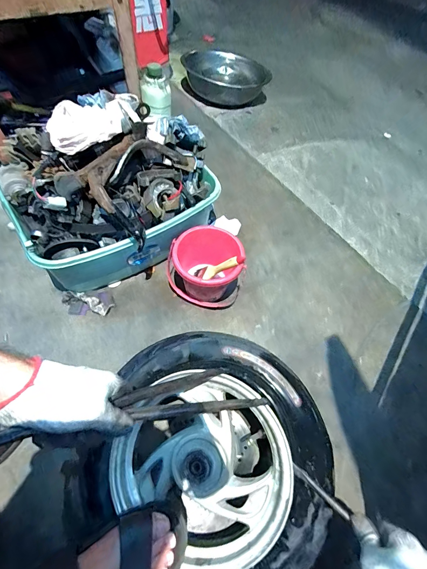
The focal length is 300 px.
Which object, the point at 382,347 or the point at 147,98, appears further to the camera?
the point at 147,98

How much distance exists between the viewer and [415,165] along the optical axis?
142.4 cm

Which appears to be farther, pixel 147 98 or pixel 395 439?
pixel 147 98

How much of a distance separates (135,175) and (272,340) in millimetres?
466

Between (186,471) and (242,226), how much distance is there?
0.622 meters

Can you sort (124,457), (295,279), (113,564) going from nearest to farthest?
(113,564) → (124,457) → (295,279)

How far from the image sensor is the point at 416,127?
5.889ft

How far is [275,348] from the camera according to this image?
2.200 feet

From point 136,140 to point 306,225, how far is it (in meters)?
0.528

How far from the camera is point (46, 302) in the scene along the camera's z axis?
70.1 centimetres

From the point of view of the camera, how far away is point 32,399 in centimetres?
25.4

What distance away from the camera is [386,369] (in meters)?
0.673

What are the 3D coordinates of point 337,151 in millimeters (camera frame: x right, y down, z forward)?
(493, -529, 1199)

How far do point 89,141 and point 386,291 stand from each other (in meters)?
0.764

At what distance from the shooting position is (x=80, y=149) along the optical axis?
1.810 feet

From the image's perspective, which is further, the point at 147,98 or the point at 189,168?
the point at 147,98

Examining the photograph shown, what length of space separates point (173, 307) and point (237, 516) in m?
0.416

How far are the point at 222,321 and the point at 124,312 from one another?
228mm

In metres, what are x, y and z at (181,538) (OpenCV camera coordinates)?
(-0.044, 0.354, 0.422)

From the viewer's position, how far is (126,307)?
0.703m

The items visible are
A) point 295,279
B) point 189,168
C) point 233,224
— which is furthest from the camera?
point 233,224

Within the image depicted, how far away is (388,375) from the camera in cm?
66.6

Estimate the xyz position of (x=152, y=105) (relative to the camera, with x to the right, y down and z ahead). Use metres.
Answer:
(-0.159, -0.470, 0.793)
